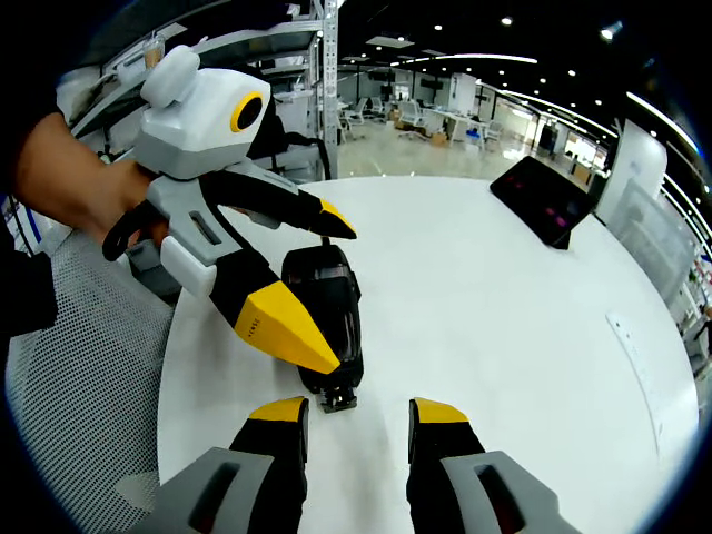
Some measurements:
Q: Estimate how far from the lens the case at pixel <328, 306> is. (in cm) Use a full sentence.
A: From the lens, the case at pixel <328, 306> is about 13.2 centimetres away.
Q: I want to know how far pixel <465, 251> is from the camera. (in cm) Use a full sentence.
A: Pixel <465, 251> lies at roughly 28.6 centimetres from the camera.
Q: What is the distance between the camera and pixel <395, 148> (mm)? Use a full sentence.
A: The camera sees pixel <395, 148> at a depth of 3277 millimetres.
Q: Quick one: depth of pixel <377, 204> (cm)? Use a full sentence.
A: Looking through the camera, pixel <377, 204> is about 36.6 centimetres away.
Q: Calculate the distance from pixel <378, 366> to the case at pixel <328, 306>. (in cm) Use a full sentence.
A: The Euclidean distance from pixel <378, 366> to the case at pixel <328, 306> measures 8.1 centimetres.
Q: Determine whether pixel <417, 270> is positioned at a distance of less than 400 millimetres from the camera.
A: Yes
